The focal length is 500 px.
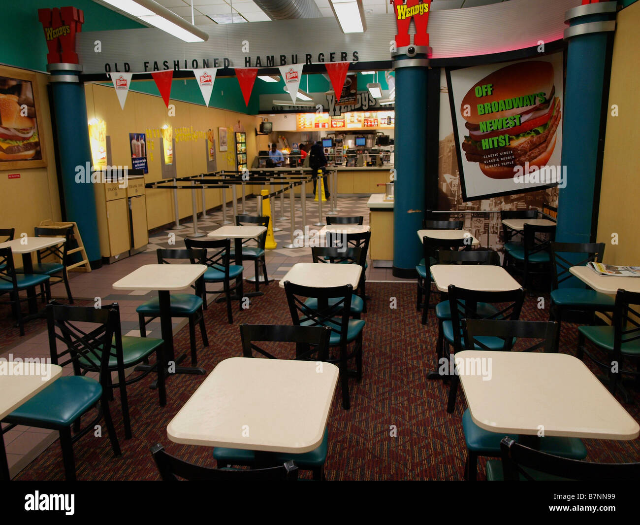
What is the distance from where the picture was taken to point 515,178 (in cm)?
627

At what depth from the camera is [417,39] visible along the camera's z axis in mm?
5832

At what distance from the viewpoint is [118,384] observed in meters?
3.07

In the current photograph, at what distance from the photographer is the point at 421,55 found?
231 inches

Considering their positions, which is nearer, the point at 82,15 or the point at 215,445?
the point at 215,445

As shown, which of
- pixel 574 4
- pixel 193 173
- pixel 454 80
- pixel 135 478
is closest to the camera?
pixel 135 478

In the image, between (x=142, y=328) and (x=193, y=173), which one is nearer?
(x=142, y=328)

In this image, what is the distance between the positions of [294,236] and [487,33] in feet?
15.0

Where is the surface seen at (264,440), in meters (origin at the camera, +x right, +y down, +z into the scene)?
(-0.20, 0.63, 1.74)

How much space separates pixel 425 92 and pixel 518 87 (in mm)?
1120

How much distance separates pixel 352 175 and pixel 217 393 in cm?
1351

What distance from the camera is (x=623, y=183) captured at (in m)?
4.34

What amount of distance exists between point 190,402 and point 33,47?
6676 millimetres

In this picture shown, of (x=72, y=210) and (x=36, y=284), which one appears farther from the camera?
(x=72, y=210)

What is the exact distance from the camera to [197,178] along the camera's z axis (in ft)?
34.2

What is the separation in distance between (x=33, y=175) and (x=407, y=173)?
504 cm

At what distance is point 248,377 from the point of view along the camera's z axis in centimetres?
223

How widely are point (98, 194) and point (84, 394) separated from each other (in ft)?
17.3

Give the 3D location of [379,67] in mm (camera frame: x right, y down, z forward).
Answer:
(730, -2381, 6051)

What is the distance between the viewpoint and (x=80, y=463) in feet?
9.41

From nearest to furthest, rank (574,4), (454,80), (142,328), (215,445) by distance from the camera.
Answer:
(215,445) → (142,328) → (574,4) → (454,80)

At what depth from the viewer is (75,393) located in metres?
2.69

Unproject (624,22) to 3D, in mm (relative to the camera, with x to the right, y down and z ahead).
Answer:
(2605, -2050, 4246)
